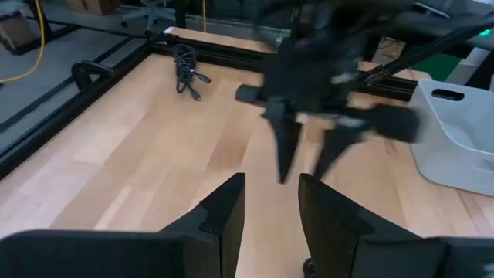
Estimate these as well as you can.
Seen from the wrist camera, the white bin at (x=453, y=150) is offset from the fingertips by 27 cm right.
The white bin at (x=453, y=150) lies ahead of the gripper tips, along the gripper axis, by 22 cm.
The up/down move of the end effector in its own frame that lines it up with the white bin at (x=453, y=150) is 7 cm down.
